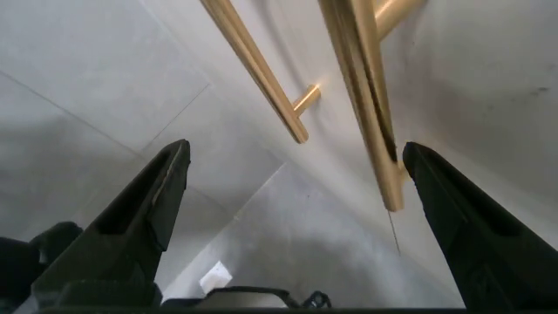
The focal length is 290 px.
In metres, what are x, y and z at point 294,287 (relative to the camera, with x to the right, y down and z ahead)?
(0.040, 0.329, 0.717)

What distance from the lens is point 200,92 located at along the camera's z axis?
59.4 centimetres

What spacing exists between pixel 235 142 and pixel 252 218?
0.26 metres

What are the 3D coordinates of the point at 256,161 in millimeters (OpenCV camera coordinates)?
(-60, 17, 809)

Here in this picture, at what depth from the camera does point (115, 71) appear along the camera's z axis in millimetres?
480

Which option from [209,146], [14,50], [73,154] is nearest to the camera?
[14,50]

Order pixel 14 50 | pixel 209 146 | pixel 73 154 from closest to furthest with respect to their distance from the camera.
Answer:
pixel 14 50
pixel 73 154
pixel 209 146

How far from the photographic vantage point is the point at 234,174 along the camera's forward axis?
785mm

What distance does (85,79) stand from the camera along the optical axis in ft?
1.51

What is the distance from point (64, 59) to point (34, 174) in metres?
0.21

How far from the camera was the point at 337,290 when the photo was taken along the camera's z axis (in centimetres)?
66.9

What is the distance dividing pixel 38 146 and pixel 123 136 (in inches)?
4.99

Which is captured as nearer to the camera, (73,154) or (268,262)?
(73,154)

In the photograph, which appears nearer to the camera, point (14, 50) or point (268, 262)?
point (14, 50)

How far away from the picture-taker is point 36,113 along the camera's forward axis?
44.8cm

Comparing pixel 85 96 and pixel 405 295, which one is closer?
pixel 85 96

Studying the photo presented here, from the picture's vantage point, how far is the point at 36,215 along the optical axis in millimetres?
531

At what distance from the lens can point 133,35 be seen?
469mm

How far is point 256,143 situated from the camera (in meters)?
0.77

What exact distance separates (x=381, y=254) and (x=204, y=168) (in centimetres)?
46.7

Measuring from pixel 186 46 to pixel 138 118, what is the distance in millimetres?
164

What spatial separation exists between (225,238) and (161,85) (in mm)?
506

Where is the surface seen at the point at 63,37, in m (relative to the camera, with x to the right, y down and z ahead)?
(-0.315, -0.172, 0.419)
